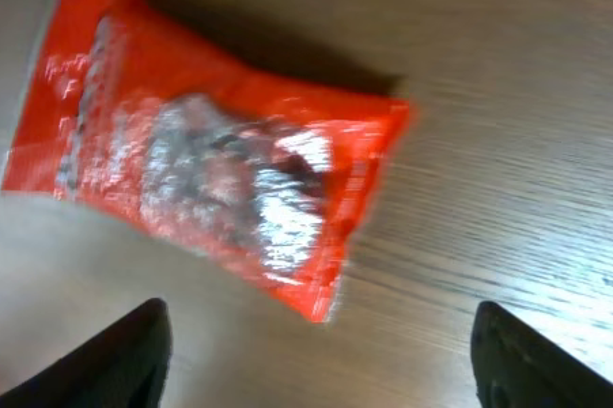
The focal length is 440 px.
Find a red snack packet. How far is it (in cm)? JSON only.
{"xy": [220, 151], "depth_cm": 16.7}
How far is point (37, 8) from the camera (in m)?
0.211
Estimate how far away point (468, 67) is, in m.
0.162
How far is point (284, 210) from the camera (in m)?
0.170
